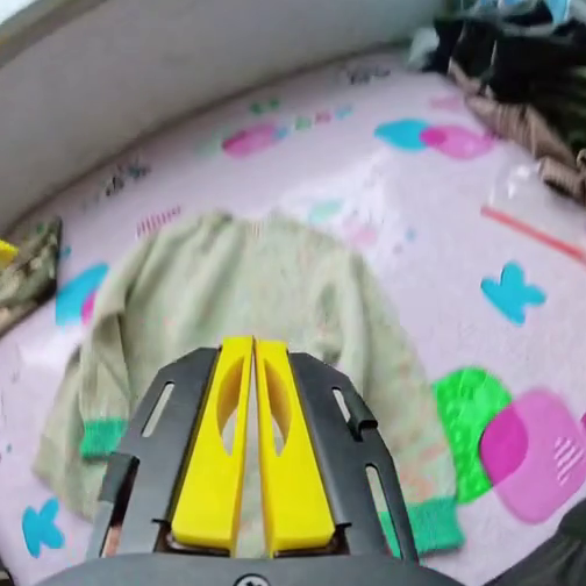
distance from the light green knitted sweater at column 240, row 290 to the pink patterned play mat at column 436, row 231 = 34.8 centimetres
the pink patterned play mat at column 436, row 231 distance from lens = 53.9 centimetres
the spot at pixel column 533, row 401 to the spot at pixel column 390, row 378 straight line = 20.5 centimetres
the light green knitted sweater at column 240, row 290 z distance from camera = 51.0 centimetres
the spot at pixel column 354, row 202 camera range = 60.6 centimetres
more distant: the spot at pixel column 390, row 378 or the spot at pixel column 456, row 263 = the spot at pixel column 456, row 263
